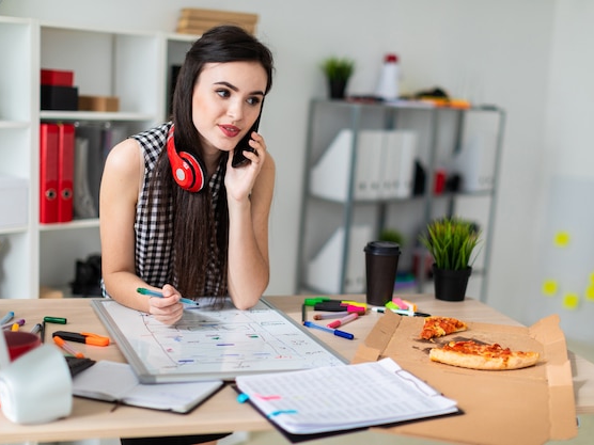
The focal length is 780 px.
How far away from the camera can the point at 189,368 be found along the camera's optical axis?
1.36 m

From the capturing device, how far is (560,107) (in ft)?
15.2

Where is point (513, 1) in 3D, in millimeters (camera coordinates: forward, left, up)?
(4395, -1223, 1251)

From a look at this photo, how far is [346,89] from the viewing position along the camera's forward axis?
12.7 ft

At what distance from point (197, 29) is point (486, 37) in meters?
1.89

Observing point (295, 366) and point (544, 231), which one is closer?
point (295, 366)

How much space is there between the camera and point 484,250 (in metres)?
4.38

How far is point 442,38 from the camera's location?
4.19m

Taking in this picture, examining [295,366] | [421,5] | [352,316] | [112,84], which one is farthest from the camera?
[421,5]

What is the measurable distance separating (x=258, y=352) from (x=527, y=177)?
3.64 metres

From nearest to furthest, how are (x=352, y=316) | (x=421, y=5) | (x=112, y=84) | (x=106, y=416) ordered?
(x=106, y=416) → (x=352, y=316) → (x=112, y=84) → (x=421, y=5)

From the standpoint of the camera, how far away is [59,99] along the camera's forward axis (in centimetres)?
281

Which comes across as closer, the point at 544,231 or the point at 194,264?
the point at 194,264

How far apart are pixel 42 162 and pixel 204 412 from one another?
1814 mm

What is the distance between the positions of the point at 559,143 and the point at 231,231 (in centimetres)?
329

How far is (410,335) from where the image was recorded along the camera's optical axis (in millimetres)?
1637

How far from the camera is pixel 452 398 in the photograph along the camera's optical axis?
4.33 ft

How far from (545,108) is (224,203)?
10.8 feet

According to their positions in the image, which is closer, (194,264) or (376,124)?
(194,264)

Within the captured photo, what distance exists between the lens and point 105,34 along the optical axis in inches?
124

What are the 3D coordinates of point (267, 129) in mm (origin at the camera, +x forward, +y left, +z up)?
(3686, 139, 441)

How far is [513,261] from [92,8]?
9.79 ft

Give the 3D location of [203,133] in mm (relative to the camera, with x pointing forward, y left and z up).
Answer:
(1792, 216, 204)
